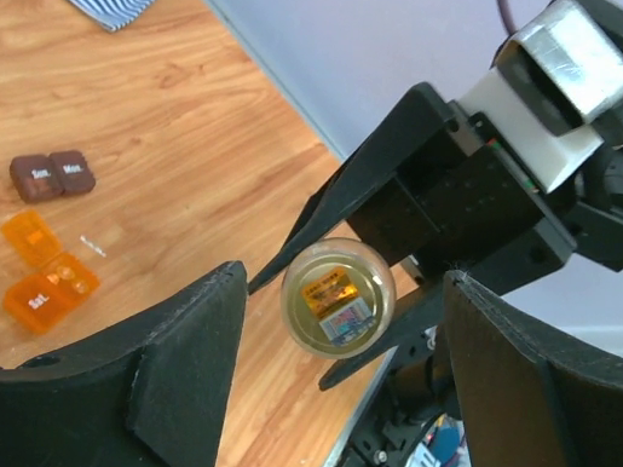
Q: camera to the spot at pixel [148, 398] distance pls
Report lengths in centimeters.
A: 8.2 centimetres
Q: Where along the depth axis is the spot at pixel [520, 284], counting from the camera (centimeters)?
A: 20.1 centimetres
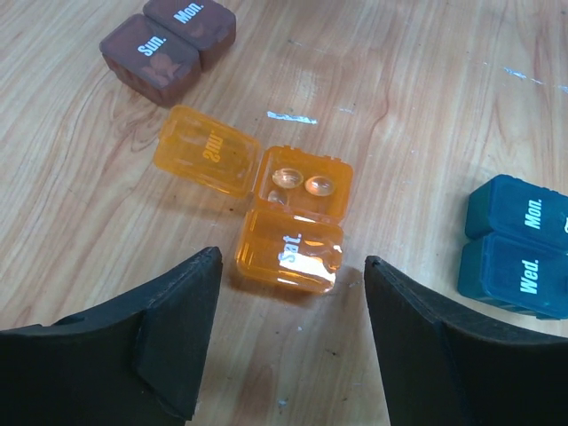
Q: camera to the spot at pixel [209, 158] distance pls
Report lengths in centimeters.
A: 13.8 centimetres
Q: Where along the depth axis is the spot at pixel [250, 366], counting from the camera (centimeters)?
A: 14.1 centimetres
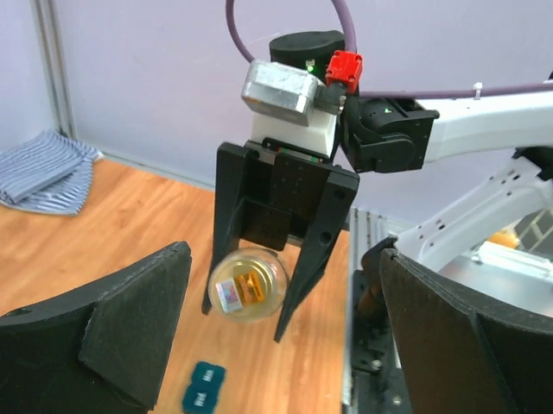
Q: camera to the spot at pixel [146, 279] distance pls
Report lengths in centimeters.
A: 10.4 centimetres
Q: Where along the depth axis is the spot at pixel [220, 332], counting from the camera (centimeters)?
A: 48.7 centimetres
